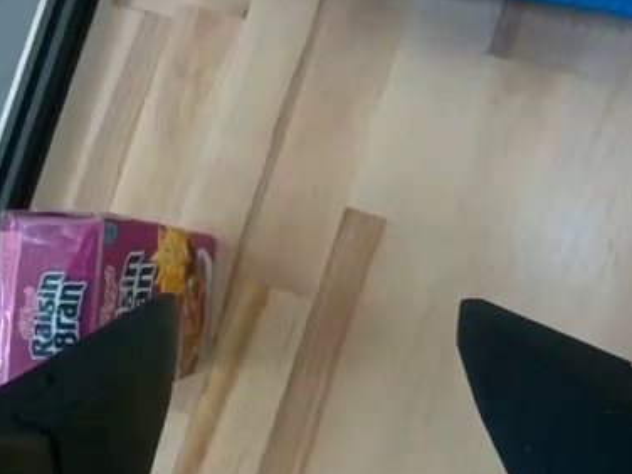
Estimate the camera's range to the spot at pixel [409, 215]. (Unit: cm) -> approximately 28.5 cm
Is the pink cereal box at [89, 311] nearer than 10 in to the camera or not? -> yes
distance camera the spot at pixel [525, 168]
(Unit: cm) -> approximately 27.8 cm
